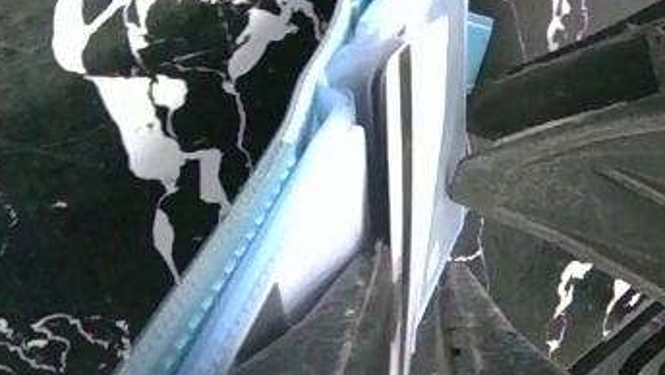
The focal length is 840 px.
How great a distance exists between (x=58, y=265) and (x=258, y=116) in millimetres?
53

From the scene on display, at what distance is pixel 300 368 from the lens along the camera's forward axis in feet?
0.301

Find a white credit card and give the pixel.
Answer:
(418,161)

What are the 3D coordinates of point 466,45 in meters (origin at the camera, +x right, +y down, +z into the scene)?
(0.035, -0.037, 0.215)

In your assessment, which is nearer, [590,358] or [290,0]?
[290,0]

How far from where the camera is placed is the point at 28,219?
6.70 inches

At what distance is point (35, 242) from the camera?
173 millimetres

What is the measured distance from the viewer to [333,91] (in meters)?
0.136

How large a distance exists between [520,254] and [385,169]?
0.157m

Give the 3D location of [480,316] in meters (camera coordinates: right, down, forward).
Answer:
(0.020, 0.017, 0.109)

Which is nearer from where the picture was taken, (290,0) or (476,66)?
(290,0)

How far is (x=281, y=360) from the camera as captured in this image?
0.095 m

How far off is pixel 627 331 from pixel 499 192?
201mm

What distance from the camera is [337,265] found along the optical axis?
136 mm

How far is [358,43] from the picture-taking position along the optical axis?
14.3cm

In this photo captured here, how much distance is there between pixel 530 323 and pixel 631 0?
0.123 metres

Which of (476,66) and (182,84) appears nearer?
(182,84)

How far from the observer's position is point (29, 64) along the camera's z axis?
0.519 feet
